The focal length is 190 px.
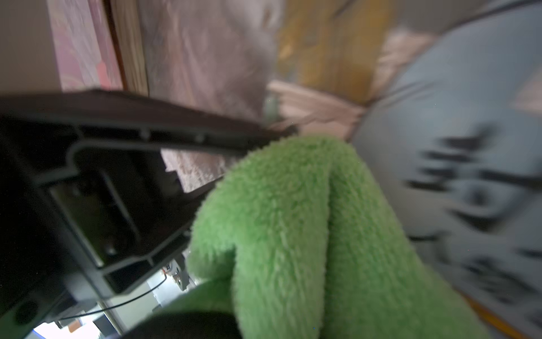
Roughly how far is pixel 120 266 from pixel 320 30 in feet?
0.365

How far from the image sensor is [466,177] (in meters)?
0.049

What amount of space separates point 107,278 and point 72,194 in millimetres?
35

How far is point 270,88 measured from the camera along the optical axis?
80 mm

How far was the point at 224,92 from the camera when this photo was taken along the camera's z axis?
0.100m

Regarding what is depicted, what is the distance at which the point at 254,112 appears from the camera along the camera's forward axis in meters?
0.090

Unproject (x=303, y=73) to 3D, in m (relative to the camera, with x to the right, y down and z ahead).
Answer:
(0.012, -0.032, 0.069)

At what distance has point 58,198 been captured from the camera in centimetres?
6.5

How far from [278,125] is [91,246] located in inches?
3.38

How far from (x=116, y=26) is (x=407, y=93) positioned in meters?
0.223

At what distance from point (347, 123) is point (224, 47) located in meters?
0.068

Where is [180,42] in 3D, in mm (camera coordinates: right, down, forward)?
(-53, -69, 113)

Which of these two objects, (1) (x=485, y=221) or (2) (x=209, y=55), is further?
(2) (x=209, y=55)

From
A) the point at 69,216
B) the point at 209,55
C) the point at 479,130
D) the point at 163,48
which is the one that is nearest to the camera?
the point at 479,130

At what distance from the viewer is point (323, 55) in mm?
63

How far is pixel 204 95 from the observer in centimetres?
11.2

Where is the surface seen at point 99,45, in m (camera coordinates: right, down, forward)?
(-0.185, -0.123, 0.206)

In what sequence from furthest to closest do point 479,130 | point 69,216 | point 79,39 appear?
point 79,39 → point 69,216 → point 479,130

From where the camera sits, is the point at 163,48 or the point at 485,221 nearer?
the point at 485,221

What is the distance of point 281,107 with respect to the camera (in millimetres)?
80

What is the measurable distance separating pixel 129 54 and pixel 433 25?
206 millimetres

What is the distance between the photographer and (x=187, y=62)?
0.114 meters

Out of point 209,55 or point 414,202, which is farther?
point 209,55
